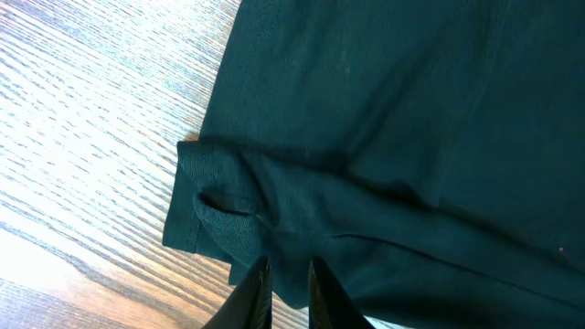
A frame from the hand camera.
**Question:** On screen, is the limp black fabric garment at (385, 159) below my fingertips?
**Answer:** no

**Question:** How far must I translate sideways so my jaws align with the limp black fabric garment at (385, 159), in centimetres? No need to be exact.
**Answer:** right 6 cm

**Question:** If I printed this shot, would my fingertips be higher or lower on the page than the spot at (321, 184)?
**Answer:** lower

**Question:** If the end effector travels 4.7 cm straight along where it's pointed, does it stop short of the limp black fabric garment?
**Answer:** yes

